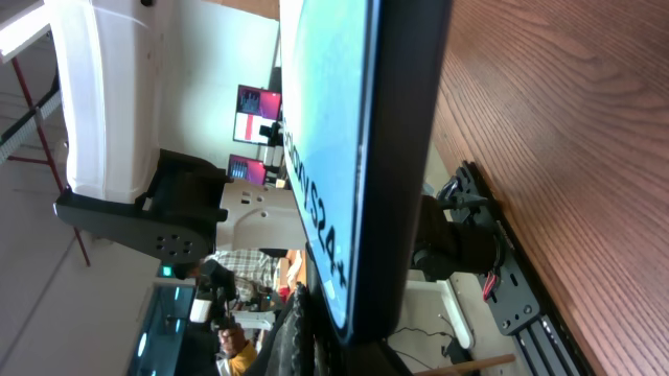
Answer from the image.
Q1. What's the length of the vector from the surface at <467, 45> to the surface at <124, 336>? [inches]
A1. 185.1 inches or so.

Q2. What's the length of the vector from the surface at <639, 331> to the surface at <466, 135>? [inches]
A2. 13.7 inches or so.

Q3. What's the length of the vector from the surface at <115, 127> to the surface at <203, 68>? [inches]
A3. 145.0 inches or so.

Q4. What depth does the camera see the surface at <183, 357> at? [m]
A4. Maybe 4.233 metres.

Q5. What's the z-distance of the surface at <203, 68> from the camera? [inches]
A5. Its depth is about 138.7 inches.

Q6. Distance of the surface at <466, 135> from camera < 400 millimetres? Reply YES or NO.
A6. NO

